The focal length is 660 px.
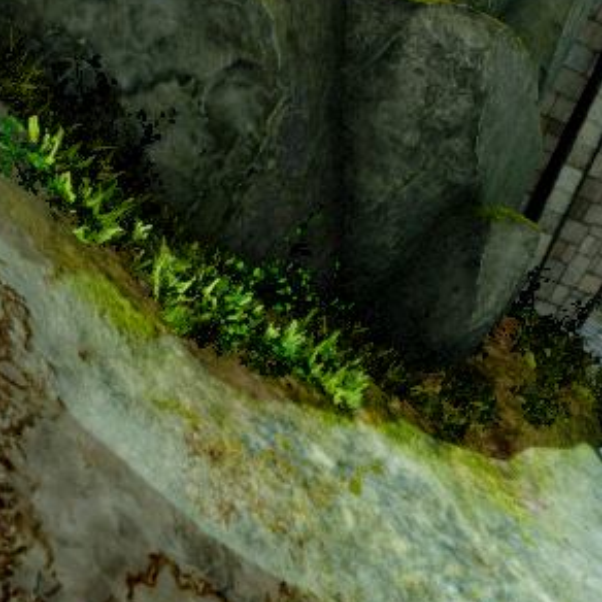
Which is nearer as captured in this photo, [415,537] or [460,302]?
[415,537]

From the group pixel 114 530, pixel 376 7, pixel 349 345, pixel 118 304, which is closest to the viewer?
pixel 114 530

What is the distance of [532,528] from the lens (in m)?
7.40

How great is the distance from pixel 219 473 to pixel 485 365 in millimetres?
5964

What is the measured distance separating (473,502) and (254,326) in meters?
3.24

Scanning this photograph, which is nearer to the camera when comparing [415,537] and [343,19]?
[415,537]

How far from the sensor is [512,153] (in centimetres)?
985

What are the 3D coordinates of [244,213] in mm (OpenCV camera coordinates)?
(-633, -889, 7524)

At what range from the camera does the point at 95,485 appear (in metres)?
3.92

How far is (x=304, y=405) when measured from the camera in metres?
6.54

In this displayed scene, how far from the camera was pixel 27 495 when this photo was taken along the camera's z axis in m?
3.54

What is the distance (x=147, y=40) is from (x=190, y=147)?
1.04 meters

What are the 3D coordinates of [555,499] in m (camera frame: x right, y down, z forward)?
(3.22, 2.54, 8.15)

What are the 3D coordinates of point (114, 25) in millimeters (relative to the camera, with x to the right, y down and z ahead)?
(-1818, -2562, 6959)

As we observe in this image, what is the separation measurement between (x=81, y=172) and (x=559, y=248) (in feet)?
37.3

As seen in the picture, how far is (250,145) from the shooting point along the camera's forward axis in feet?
24.6

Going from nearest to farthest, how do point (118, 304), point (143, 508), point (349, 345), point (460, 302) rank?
point (143, 508)
point (118, 304)
point (349, 345)
point (460, 302)

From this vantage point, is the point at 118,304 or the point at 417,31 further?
the point at 417,31

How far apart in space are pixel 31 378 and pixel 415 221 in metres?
6.11

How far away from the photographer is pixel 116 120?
7165 millimetres

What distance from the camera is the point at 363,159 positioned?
8760mm

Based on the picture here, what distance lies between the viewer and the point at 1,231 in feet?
15.6

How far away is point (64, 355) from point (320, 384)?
9.73 ft
